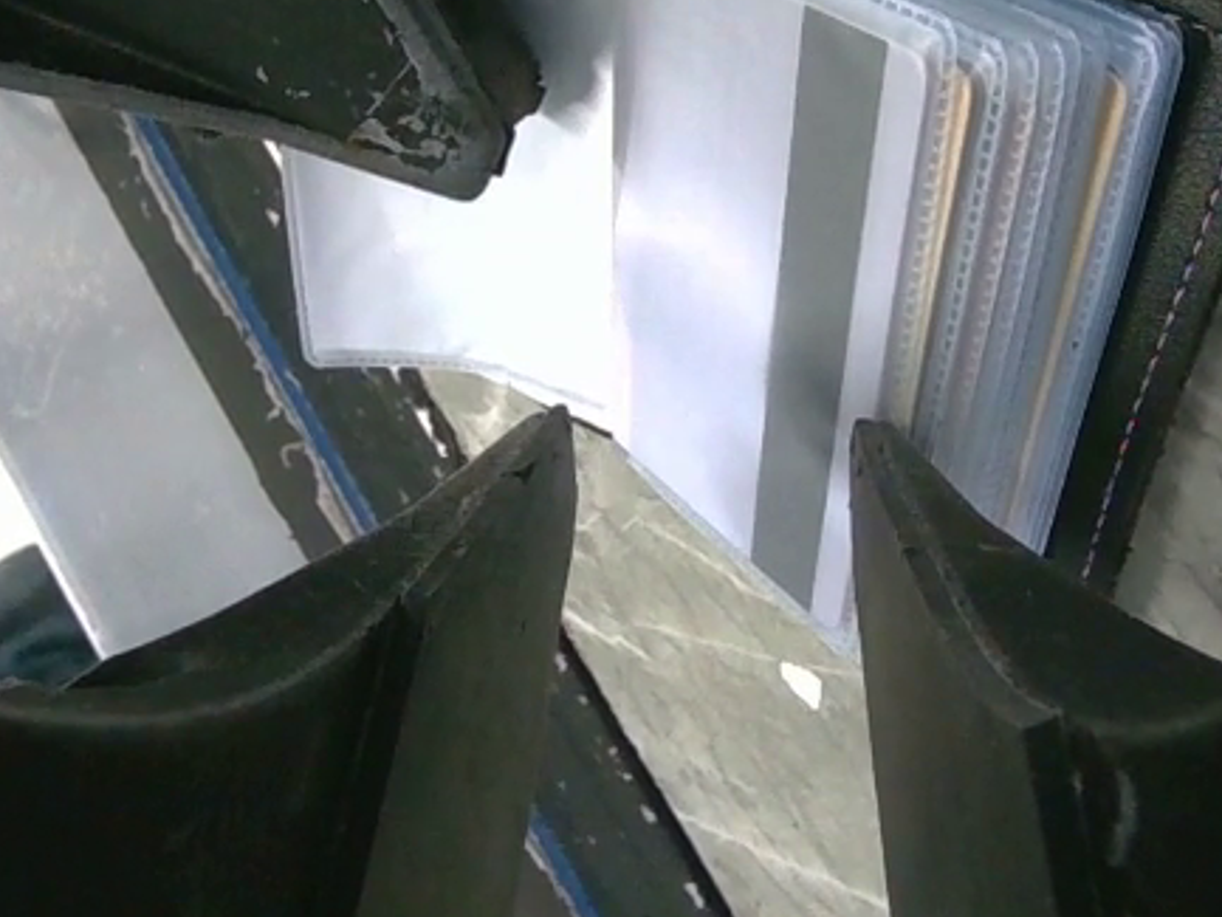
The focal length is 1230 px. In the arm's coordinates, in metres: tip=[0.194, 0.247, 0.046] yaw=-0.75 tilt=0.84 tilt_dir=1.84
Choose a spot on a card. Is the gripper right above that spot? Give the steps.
Card: pixel (780, 280)
Where the gripper would land: (793, 392)
Offset right in the image: about -0.002 m
Offset up in the image: about 0.016 m
Image right, in the arm's axes = (cos(yaw), sin(yaw)) = (cos(-0.75), sin(-0.75)) = (0.732, -0.682)
Image up, in the arm's axes = (-sin(yaw), cos(yaw)) = (0.682, 0.732)
Move = offset right * image right + offset up * image up = -0.002 * (0.732, -0.682) + 0.016 * (0.682, 0.732) = (0.009, 0.013) m
Target = tip + move = (0.194, 0.247) + (0.009, 0.013) = (0.203, 0.260) m
Distance to move = sqrt(0.009^2 + 0.013^2) = 0.016 m
Lined up (within 0.02 m)? 0.016 < 0.02, so yes
